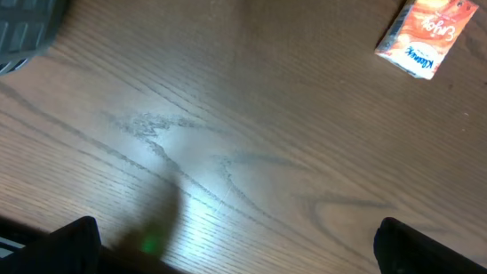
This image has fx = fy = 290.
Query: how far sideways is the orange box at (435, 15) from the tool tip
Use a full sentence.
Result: For the fingers to line up with the orange box at (435, 15), the hand should shift 6.9 inches right.
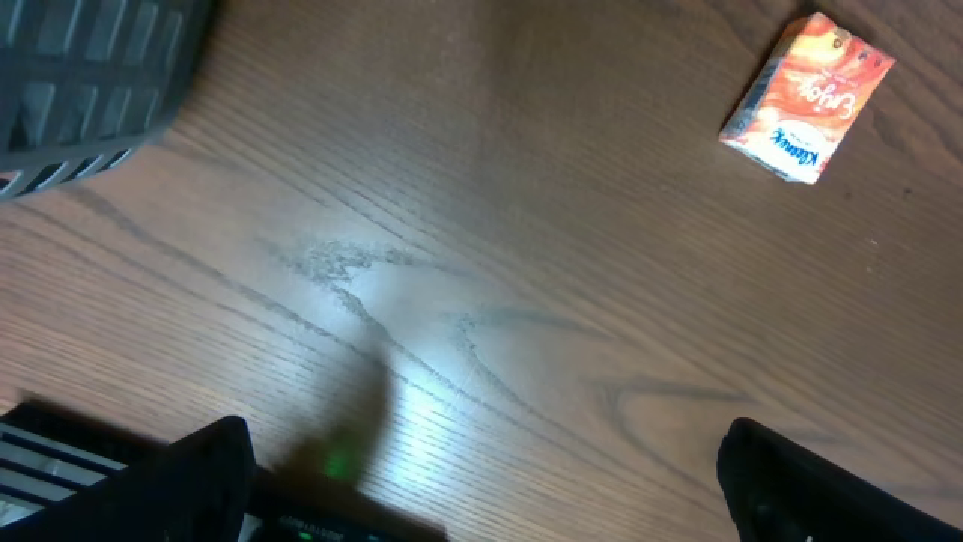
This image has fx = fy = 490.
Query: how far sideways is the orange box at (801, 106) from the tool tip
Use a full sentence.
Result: For the fingers to line up with the orange box at (801, 106), the hand should shift 6.6 inches right.
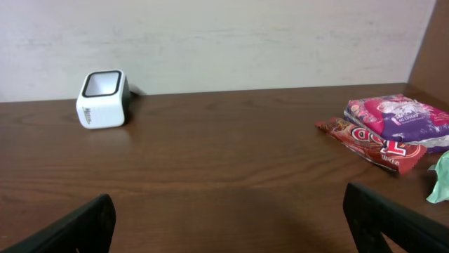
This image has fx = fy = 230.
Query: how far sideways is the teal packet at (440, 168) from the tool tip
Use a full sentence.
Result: For the fingers to line up with the teal packet at (440, 168), the hand should shift 10.9 inches right.
